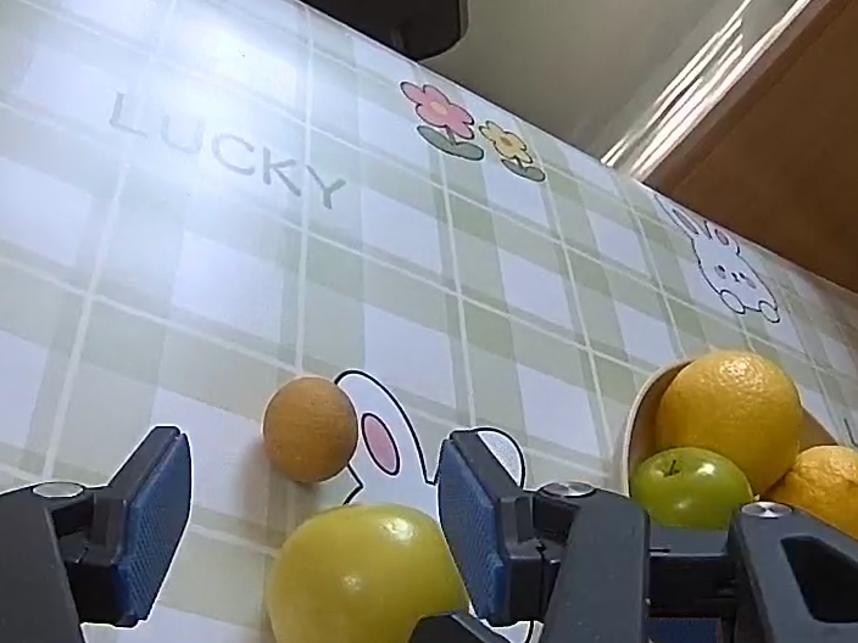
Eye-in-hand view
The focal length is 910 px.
The small brown round fruit at (311, 420) is roughly 25 mm across.
The vector from the small brown round fruit at (311, 420) to the green apple at (690, 486) has a length of 125 mm.
